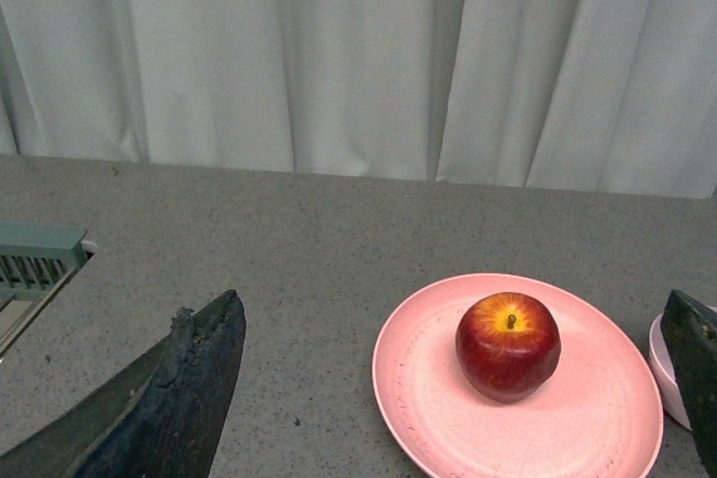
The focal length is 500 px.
Operator: If the camera image were mistakenly flipped horizontally, would the apple appear to the left or right of the gripper?
Robot: left
Operator: Would the apple sit on the left once the photo is rotated through 180 degrees?
Robot: yes
Operator: If the left and right halves of the photo were swapped, would the plate @ x=576, y=445 end up in the right half?
Robot: no
